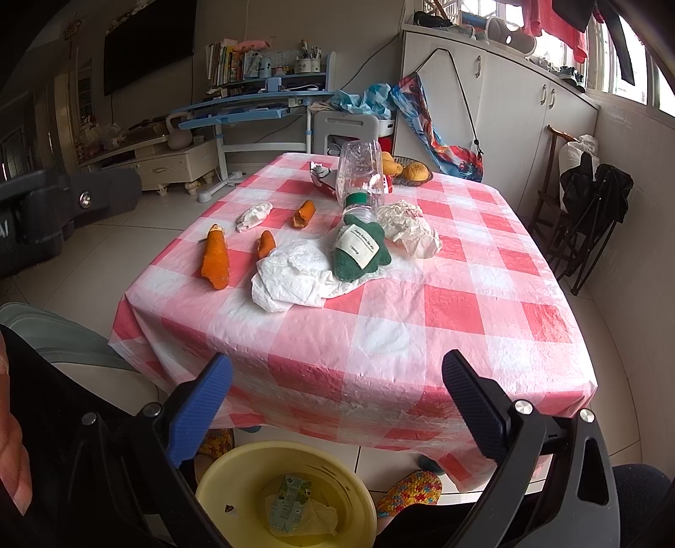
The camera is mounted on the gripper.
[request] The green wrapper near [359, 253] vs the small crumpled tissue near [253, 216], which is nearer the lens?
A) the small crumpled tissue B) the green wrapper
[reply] B)
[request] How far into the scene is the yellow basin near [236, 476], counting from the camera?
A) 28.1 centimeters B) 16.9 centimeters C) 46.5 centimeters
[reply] A)
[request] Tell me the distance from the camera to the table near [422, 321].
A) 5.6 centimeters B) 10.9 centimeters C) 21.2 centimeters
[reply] C)
